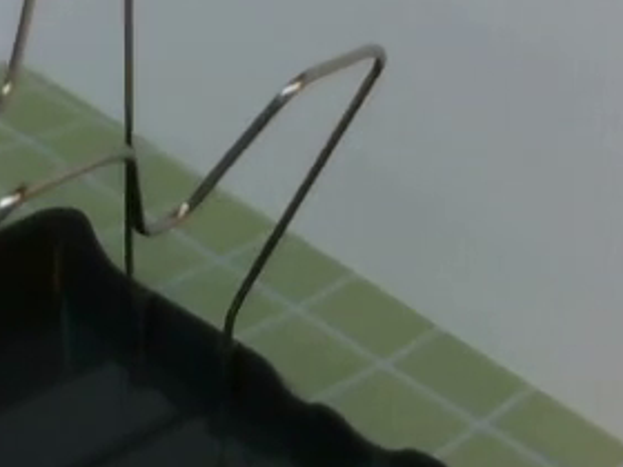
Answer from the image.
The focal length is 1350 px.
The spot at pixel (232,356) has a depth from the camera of 19.6 inches.
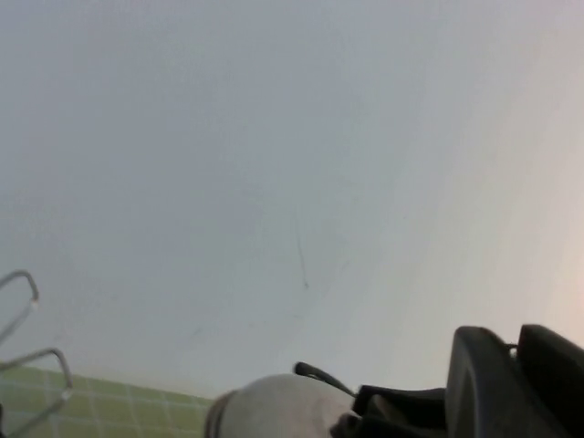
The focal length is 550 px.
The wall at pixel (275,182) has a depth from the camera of 23.9 inches.
